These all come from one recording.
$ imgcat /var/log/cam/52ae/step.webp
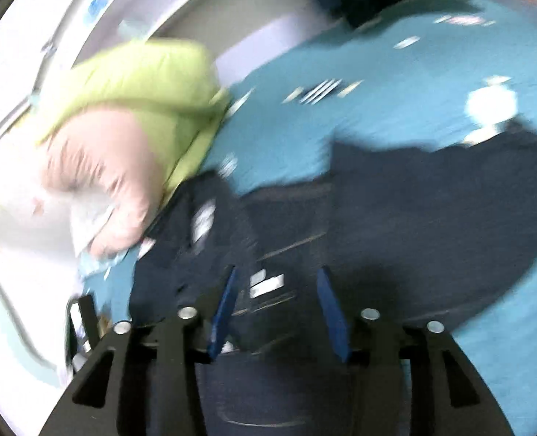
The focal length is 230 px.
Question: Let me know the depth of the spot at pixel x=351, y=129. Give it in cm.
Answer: 29.8 cm

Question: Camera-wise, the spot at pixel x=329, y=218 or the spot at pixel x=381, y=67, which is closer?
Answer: the spot at pixel x=329, y=218

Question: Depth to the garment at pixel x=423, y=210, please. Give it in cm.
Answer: 18.0 cm

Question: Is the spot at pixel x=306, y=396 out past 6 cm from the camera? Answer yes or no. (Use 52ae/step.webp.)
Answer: yes

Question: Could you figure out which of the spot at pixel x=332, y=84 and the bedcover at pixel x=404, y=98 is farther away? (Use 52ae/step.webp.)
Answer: the spot at pixel x=332, y=84

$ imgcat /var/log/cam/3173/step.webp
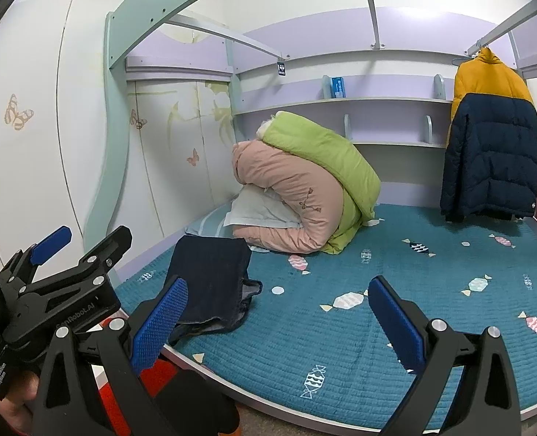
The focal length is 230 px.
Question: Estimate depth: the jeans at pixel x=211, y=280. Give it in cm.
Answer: 60.2 cm

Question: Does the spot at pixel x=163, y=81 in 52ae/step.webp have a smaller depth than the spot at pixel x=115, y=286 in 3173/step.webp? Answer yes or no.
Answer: yes

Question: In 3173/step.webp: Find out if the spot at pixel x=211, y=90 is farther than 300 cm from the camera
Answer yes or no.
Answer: no

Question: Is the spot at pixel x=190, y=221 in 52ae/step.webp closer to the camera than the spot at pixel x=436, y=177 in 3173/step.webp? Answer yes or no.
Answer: yes

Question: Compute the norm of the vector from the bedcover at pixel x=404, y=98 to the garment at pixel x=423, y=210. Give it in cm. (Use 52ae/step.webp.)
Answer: 20.2 cm

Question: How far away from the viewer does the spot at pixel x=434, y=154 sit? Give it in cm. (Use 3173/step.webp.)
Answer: 97.7 cm

